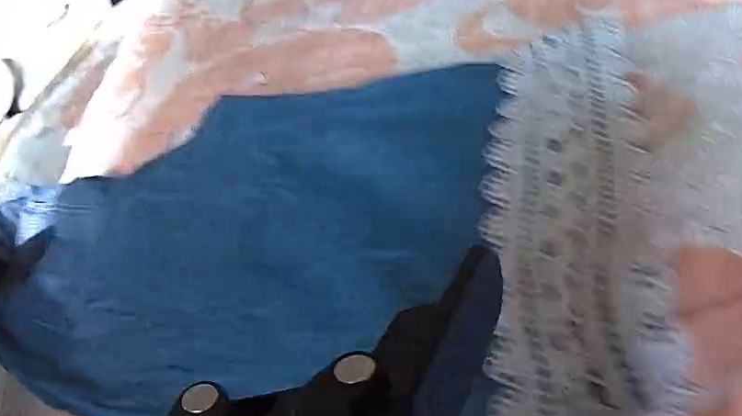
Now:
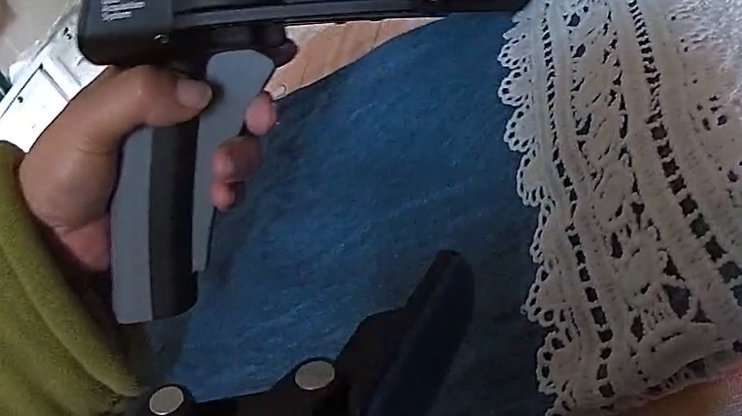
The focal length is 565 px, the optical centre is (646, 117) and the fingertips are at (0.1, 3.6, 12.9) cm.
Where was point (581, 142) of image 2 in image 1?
[541, 259]
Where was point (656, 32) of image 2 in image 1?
[620, 191]
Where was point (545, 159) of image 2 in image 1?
[513, 259]
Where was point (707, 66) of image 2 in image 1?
[647, 226]
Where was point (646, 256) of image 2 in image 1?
[575, 358]
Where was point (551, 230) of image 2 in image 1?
[511, 309]
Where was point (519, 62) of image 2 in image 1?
[503, 166]
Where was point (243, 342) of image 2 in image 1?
[218, 319]
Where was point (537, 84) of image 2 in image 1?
[515, 193]
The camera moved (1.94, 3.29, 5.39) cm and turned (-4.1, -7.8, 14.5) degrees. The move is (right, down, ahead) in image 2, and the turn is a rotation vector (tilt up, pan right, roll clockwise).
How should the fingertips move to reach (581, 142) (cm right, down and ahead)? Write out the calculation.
Same point in image 1: (541, 259)
Lens distortion: small
Without the rotation = (541, 259) rotated by (4.1, 7.8, -14.5) degrees = (652, 227)
Parallax in y = 227 - 142 = 85 px
Pixels from centre = 227 - 117 = 110 px
Depth = (focal length * move down - pixels from centre * move ahead) / parallax = (565 * 3.29 - 110 * 5.39) / 85 = (1858.85 - 592.9) / 85 = 1265.95 / 85 = 14.9 cm
Right of the camera = (x - centre x) * depth / focal length = (581 - 646) * 14.9 / 565 = -1.7 cm
Down from the camera = (y - centre y) * depth / focal length = (142 - 117) * 14.9 / 565 = 0.7 cm
From the fingertips = (right, down, depth) - fingertips = (-1.7, 0.7, 14.9) - (0.1, 3.6, 12.9) = (-1.8, -2.9, 2.0) cm
Is that point where the fingertips would close? no
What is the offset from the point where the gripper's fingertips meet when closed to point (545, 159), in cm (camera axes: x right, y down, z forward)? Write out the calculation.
Same point in image 1: (513, 259)
Lens distortion: small
Without the rotation = (513, 259) rotated by (4.1, 7.8, -14.5) degrees = (626, 233)
Parallax in x = 626 - 545 = 81 px
Pixels from centre = 626 - 646 = -20 px
Depth = (focal length * move right - pixels from centre * move ahead) / parallax = (565 * 1.94 - (-20) * 5.39) / 81 = (1096.1 - (-107.8)) / 81 = 1203.9 / 81 = 14.9 cm
Right of the camera = (x - centre x) * depth / focal length = (545 - 646) * 14.9 / 565 = -2.7 cm
Down from the camera = (y - centre y) * depth / focal length = (159 - 117) * 14.9 / 565 = 1.1 cm
From the fingertips = (right, down, depth) - fingertips = (-2.7, 1.1, 14.9) - (0.1, 3.6, 12.9) = (-2.8, -2.5, 2.0) cm
Is that point where the fingertips would close? no
